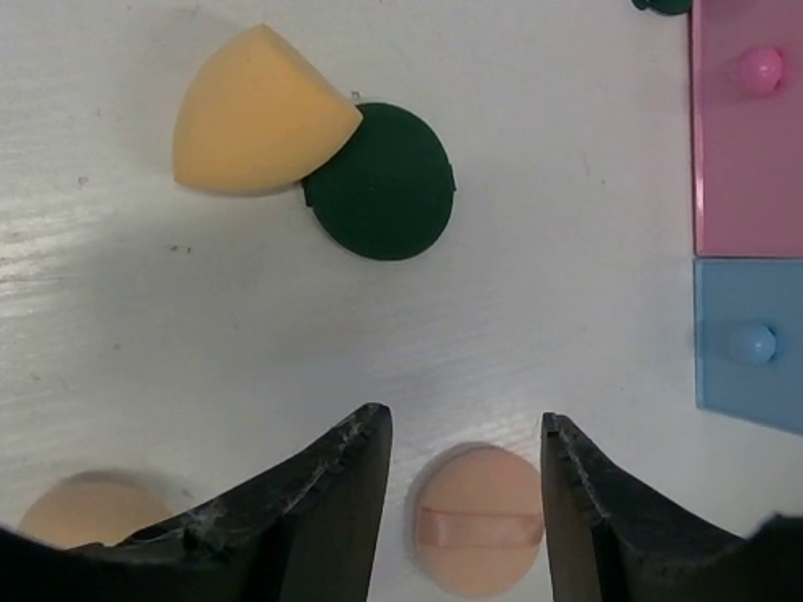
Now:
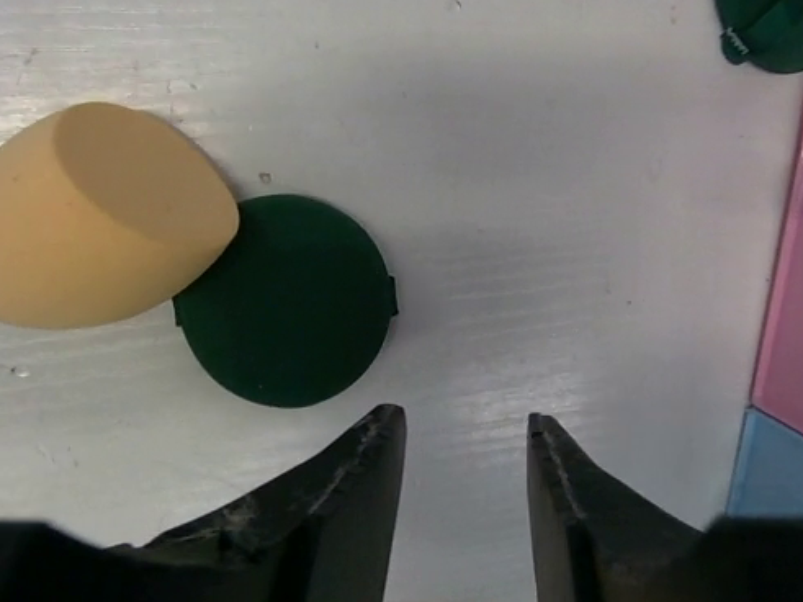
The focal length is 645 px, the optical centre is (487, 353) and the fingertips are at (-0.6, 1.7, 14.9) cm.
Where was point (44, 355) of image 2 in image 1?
[213, 234]
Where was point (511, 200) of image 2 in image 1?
[517, 108]
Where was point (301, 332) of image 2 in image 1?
[397, 202]
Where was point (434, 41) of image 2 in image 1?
out of view
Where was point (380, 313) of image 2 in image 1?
[446, 189]
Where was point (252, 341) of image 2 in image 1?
[365, 209]
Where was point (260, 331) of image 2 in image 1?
[370, 201]
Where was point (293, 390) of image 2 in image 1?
[395, 245]
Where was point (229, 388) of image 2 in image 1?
[350, 248]
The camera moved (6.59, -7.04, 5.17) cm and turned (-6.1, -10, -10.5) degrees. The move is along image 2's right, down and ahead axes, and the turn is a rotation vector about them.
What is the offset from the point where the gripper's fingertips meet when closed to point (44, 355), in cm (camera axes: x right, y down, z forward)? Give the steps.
Same point in image 1: (213, 234)
Lens distortion: small
Corrected for the turn = (213, 234) rotated by (6.1, 10, 10.5) degrees = (363, 133)
Disparity in x = 363 − 44 = 319 px
Pixels from centre = 363 − 487 = -124 px
Depth = (focal length × move right − pixels from centre × move ahead) ÷ disparity = (645 × 6.59 − (-124) × 5.17) ÷ 319 = (4250.55 − (-641.08)) ÷ 319 = 4891.63 ÷ 319 = 15.3 cm
Right of the camera = (x − centre x) × depth ÷ focal length = (44 − 487) × 15.3 ÷ 645 = -10.5 cm
Down from the camera = (y − centre y) × depth ÷ focal length = (355 − 353) × 15.3 ÷ 645 = 0.0 cm
From the fingertips = (right, down, depth) − fingertips = (-10.5, 0.0, 15.3) − (-0.6, 1.7, 14.9) = (-9.9, -1.7, 0.4) cm
Between the fingers? no
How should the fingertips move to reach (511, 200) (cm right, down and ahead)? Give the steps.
Same point in image 1: (517, 108)
Lens distortion: small
Corrected for the turn = (517, 108) rotated by (6.1, 10, 10.5) degrees = (691, 38)
Disparity in x = 691 − 511 = 180 px
Pixels from centre = 691 − 487 = 204 px
Depth = (focal length × move right − pixels from centre × move ahead) ÷ disparity = (645 × 6.59 − 204 × 5.17) ÷ 180 = (4250.55 − 1054.68) ÷ 180 = 3195.87 ÷ 180 = 17.8 cm
Right of the camera = (x − centre x) × depth ÷ focal length = (511 − 487) × 17.8 ÷ 645 = 0.7 cm
Down from the camera = (y − centre y) × depth ÷ focal length = (200 − 353) × 17.8 ÷ 645 = -4.2 cm
From the fingertips = (right, down, depth) − fingertips = (0.7, -4.2, 17.8) − (-0.6, 1.7, 14.9) = (1.3, -5.9, 2.9) cm
Between the fingers? no
